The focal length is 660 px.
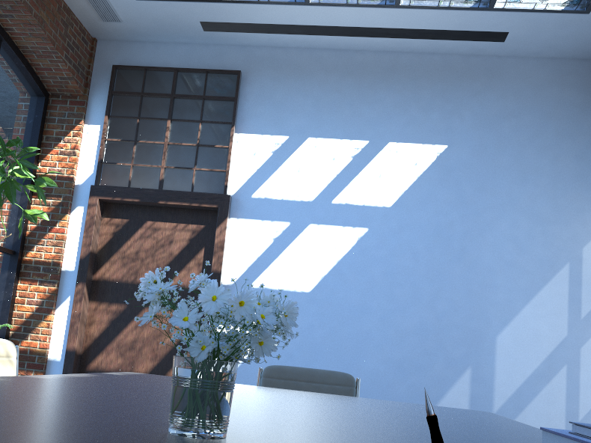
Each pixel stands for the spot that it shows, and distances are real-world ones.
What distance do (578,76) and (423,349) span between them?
9.67 feet

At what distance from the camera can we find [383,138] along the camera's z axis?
6.40 m

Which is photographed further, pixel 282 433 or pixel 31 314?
pixel 31 314

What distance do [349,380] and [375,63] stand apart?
3.88m

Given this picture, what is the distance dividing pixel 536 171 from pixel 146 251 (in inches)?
147

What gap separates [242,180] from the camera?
21.1 feet

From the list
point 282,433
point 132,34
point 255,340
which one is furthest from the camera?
point 132,34

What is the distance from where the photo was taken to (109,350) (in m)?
6.23

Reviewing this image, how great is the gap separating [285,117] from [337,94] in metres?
0.55

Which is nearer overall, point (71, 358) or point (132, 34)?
point (71, 358)

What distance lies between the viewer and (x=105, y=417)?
1312mm

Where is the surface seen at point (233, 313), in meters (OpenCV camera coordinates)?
(-0.10, 0.15, 1.09)

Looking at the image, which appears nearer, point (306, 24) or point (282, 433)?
point (282, 433)

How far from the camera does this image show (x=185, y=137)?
256 inches

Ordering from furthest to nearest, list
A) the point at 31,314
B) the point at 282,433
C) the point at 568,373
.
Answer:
the point at 31,314 > the point at 568,373 > the point at 282,433

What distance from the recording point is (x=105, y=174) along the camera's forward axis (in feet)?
21.3

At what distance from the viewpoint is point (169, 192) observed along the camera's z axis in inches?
250

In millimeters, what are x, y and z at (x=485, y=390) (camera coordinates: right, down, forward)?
(1664, 1484, 5843)

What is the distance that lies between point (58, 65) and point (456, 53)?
3809 mm

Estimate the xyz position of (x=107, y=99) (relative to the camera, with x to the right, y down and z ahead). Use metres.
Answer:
(-1.89, -1.22, 6.63)

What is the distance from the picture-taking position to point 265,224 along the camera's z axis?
631cm

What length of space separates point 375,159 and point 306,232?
3.15ft

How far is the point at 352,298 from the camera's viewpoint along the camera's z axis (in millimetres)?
6100
